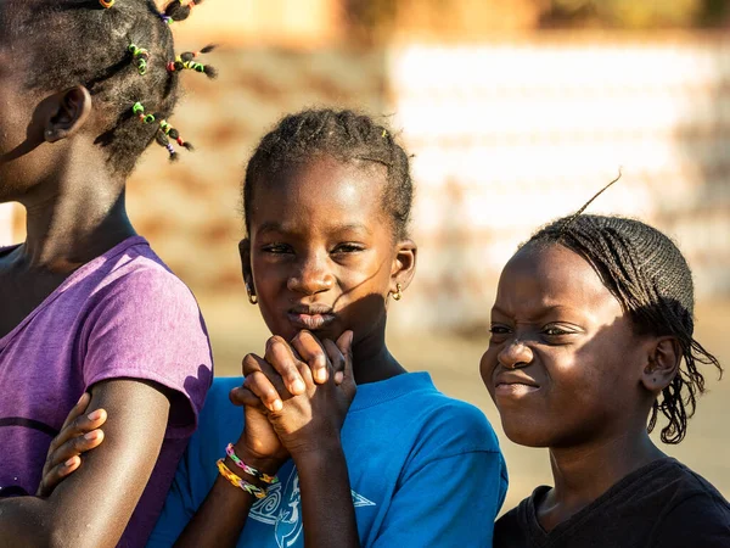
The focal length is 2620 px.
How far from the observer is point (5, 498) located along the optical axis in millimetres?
4891

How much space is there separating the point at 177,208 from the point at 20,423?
1799 centimetres

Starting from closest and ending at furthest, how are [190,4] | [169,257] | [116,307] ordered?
1. [116,307]
2. [190,4]
3. [169,257]

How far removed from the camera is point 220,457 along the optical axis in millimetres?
5687

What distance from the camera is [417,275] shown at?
2073 centimetres

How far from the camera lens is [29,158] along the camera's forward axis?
17.9 ft

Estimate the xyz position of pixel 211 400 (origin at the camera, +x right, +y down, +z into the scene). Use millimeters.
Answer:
(-347, 284, 5898)

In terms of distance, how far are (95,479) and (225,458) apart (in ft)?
2.20

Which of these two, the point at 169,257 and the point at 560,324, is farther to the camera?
the point at 169,257

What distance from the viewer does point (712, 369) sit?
18875mm

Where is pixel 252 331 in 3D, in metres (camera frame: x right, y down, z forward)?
(-0.89, 0.46, 20.70)

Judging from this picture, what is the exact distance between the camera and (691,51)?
947 inches

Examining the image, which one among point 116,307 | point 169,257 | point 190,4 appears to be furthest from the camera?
point 169,257

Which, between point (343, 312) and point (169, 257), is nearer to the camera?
point (343, 312)

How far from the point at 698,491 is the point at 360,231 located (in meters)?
1.10

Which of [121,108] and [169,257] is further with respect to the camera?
[169,257]

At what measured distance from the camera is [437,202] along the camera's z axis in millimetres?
21047

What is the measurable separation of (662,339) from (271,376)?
81 cm

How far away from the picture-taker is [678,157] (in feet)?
79.0

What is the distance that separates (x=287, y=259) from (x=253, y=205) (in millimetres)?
281

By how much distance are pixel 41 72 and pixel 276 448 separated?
933 millimetres

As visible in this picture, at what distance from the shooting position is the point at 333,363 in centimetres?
537

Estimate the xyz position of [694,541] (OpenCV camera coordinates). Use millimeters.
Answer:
(593, 481, 4711)
